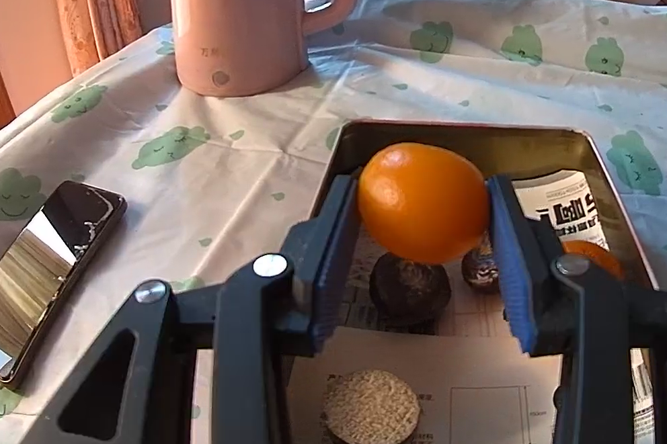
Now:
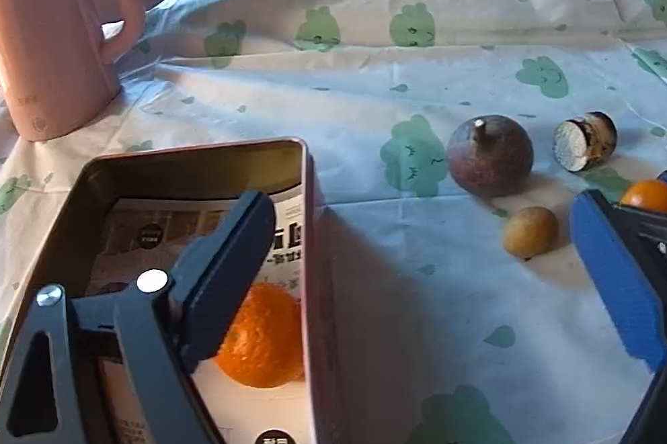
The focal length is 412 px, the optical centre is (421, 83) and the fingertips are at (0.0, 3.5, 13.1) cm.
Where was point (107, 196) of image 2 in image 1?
[351, 160]
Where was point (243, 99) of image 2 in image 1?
[466, 94]
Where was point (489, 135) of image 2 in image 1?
out of view
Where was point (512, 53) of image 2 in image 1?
out of view
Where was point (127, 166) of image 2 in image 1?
[384, 134]
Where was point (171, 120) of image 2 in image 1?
[389, 101]
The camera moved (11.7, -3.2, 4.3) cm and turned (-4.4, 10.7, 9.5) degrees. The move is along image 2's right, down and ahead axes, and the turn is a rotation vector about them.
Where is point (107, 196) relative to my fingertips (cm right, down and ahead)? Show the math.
In image 1: (351, 160)
Lens distortion: too large to triangulate
Depth ≈ 19.8 cm
Right of the camera ≈ -20.0 cm
Down from the camera ≈ 7.2 cm
From the fingertips = (right, down, depth) - fingertips = (-20.0, 7.2, 19.8) - (0.0, 3.5, 13.1) = (-20.0, 3.7, 6.7) cm
Between the fingers? no
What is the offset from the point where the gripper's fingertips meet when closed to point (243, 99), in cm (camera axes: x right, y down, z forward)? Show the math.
In image 1: (466, 94)
Lens distortion: too large to triangulate
Depth ≈ 32.0 cm
Right of the camera ≈ -14.8 cm
Down from the camera ≈ 1.3 cm
From the fingertips = (right, down, depth) - fingertips = (-14.8, 1.3, 32.0) - (0.0, 3.5, 13.1) = (-14.8, -2.2, 18.9) cm
Between the fingers? no
